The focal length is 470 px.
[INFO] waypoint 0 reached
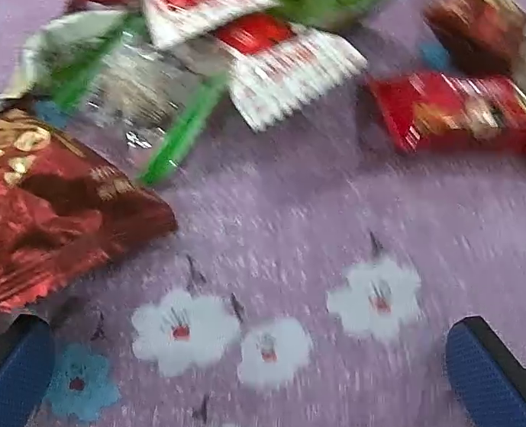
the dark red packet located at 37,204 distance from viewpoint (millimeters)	100
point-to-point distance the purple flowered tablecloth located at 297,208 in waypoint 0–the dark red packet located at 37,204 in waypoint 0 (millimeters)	69
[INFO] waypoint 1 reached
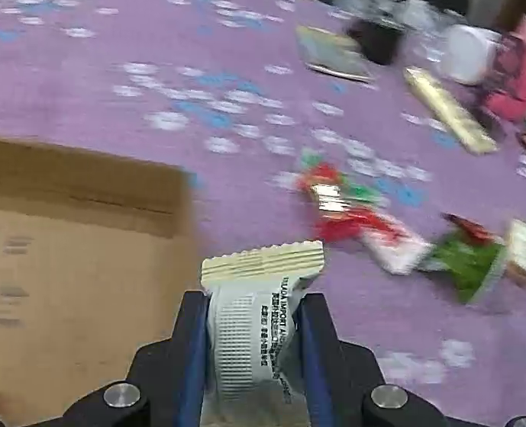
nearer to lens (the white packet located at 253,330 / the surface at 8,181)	white packet located at 253,330
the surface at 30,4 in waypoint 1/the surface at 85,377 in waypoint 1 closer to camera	surface at 85,377 in waypoint 1
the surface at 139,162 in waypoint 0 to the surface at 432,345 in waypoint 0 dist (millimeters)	98
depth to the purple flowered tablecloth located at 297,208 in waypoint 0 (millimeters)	131
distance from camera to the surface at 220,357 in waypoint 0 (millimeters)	111
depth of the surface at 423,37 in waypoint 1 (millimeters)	651
